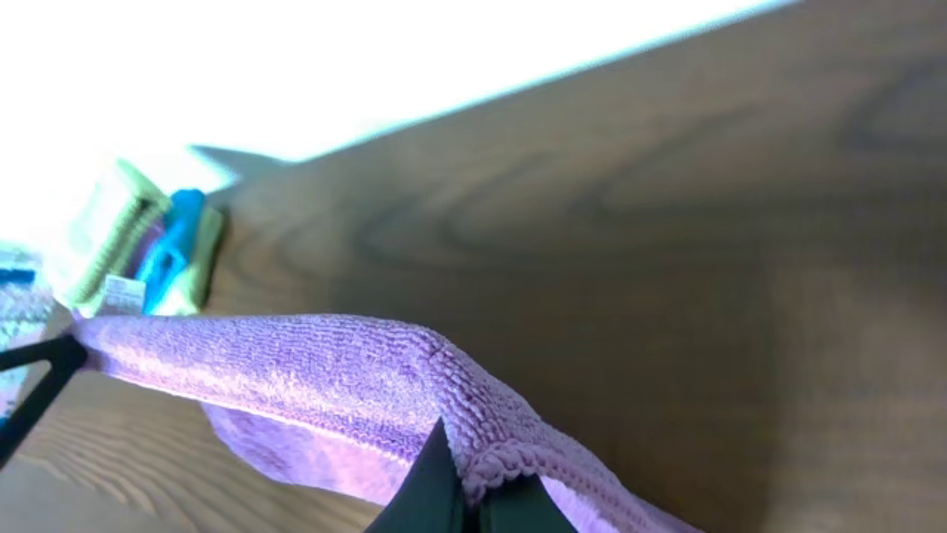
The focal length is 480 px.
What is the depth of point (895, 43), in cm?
22.8
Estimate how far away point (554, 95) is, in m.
0.336
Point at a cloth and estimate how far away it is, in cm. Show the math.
Location: (166, 259)
Opposite edges: (156, 244), (189, 259)
Apparent size = sqrt((189 - 156)^2 + (259 - 244)^2) = 36 px
Physical size: about 3.6 cm
Depth = focal length * physical size / apparent size = 480 * 3.6 / 36 = 48.0 cm
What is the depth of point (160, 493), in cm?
44.4
